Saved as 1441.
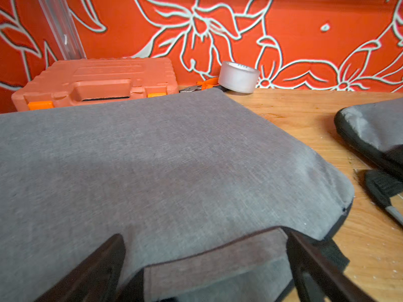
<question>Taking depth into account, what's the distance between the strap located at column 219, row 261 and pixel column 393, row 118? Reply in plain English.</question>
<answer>The distance is about 39.0 cm.</answer>
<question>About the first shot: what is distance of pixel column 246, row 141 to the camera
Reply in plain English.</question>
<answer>I'd estimate 21.2 cm.</answer>
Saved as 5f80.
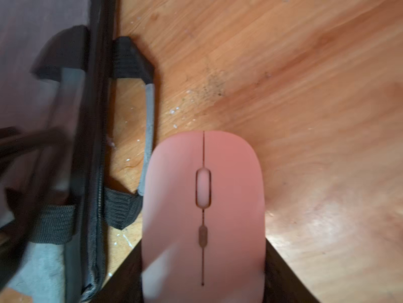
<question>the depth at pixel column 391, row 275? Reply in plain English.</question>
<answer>About 11.6 cm.</answer>
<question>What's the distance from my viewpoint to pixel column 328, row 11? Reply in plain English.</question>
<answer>Somewhere near 12.3 cm.</answer>
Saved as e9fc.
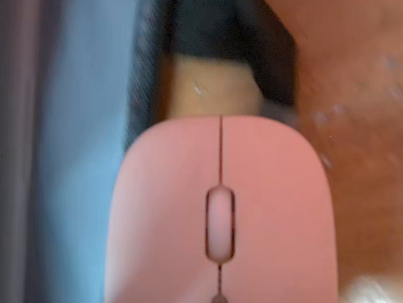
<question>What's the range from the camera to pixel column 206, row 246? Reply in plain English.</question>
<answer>I'd say 6.8 cm.</answer>
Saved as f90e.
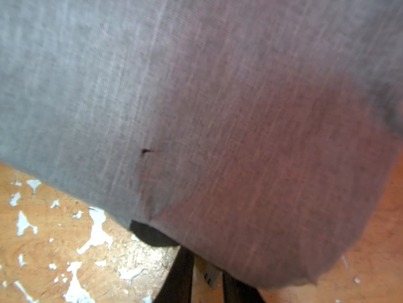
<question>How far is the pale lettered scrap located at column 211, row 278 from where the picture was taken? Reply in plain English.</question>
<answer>The depth is 9.6 cm.</answer>
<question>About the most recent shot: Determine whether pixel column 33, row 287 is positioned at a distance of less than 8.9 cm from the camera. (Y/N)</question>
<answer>N</answer>
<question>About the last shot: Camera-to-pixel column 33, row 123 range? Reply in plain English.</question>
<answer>Roughly 8.1 cm.</answer>
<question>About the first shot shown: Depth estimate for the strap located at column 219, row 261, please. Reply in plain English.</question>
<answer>11.1 cm or so.</answer>
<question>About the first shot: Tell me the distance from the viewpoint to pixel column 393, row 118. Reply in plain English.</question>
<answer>29.2 cm, roughly.</answer>
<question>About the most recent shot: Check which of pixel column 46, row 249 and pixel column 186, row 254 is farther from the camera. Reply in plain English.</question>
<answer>Pixel column 46, row 249.</answer>
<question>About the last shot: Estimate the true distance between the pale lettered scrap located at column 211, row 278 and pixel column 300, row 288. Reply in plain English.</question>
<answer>approx 5.0 cm</answer>
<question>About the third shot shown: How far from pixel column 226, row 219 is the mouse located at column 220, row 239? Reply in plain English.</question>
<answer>The distance is about 0.4 cm.</answer>
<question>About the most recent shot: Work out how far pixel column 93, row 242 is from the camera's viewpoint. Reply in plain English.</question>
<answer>Roughly 10.9 cm from the viewpoint.</answer>
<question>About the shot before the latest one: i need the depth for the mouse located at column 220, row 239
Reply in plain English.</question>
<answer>6.8 cm, roughly.</answer>
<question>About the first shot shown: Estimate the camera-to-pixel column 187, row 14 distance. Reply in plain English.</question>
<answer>That's 39.4 cm.</answer>
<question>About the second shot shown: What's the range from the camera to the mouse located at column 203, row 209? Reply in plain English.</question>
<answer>6.9 cm.</answer>
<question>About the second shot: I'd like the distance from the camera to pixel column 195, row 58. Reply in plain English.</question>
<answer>Roughly 16.1 cm from the viewpoint.</answer>
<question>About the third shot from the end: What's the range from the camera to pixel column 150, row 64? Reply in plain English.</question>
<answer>Somewhere near 17.1 cm.</answer>
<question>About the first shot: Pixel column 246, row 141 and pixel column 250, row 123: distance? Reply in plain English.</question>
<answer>Straight line: 5.5 cm.</answer>
